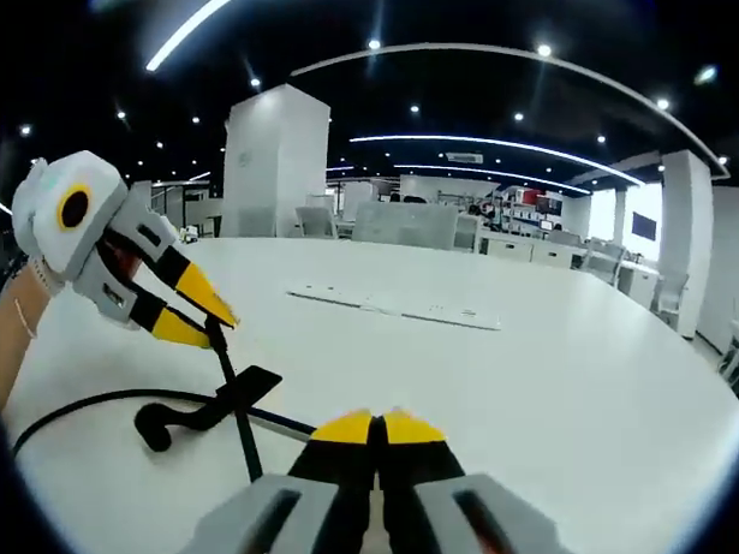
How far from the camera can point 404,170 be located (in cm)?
521.9

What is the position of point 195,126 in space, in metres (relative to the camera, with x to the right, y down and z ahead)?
(-3.073, -2.718, 3.083)

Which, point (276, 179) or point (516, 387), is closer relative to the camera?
point (516, 387)

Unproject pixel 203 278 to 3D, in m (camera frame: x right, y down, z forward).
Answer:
(-0.103, -0.001, 0.133)

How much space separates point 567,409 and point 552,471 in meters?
0.064

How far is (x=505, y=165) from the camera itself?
15.293 feet

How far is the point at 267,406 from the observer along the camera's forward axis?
5.50 inches

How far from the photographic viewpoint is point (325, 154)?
3.266 metres

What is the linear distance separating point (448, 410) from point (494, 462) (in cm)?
5.0

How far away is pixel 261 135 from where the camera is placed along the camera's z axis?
8.054ft

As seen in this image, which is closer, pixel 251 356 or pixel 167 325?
pixel 167 325

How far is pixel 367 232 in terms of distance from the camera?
105.8cm

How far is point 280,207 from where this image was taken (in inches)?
104.53

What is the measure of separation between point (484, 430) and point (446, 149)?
5.614 metres

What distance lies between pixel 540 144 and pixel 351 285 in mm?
5438

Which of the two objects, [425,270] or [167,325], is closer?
[167,325]

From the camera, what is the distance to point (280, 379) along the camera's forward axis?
16.9cm
